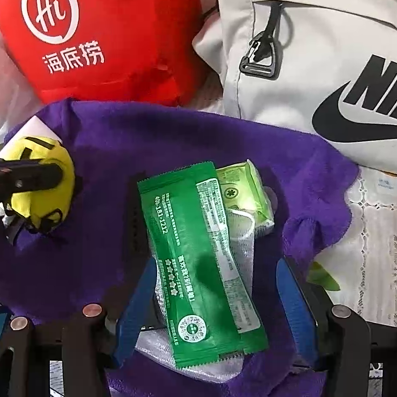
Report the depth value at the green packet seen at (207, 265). ~0.147 m
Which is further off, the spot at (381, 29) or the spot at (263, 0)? The spot at (263, 0)
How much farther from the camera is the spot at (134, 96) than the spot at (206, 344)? ~0.126 m
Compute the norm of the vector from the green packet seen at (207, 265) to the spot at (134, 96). ~0.196 m
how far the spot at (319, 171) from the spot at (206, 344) ~0.134 m
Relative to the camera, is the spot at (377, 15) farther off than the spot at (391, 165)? No
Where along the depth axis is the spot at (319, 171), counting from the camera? ~0.166 m
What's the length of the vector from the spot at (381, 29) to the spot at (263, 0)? ~0.092 m
